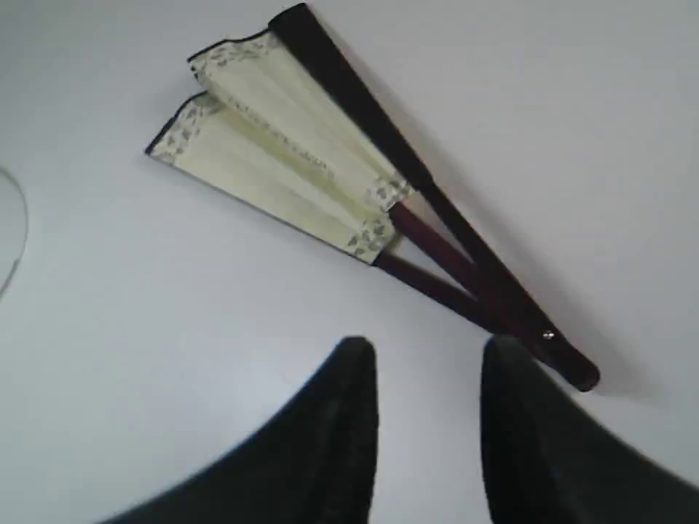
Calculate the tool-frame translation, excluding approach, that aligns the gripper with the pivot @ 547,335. Right 55 millimetres / down 79 millimetres
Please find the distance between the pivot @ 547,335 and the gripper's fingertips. Approximately 189 millimetres
